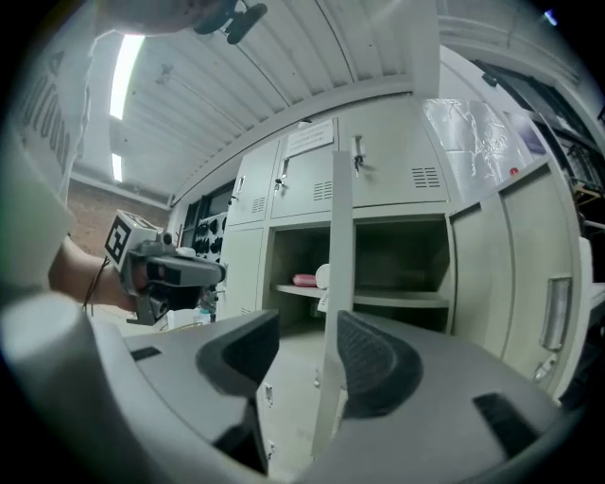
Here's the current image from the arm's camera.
1. what depth is the spot at pixel [246, 265] at
Report lengths in inches. Digits only.
21
2. How far from the camera would you say the spot at pixel [199, 241] is? Report lengths in inches. Digits only.
98
3. Depth comparison between the spot at pixel [327, 164] and the spot at pixel [406, 171]: which is farther?
spot at pixel [327, 164]
4. Along the viewing direction, how far away is the spot at pixel [314, 111]? Report lengths in inches. Digits only.
45
5. In this picture, how far from the camera is the spot at pixel [274, 216]? Report lengths in inches. Digits only.
20
6. Range to the spot at pixel [335, 148]? Report lengths in inches. Digits only.
17
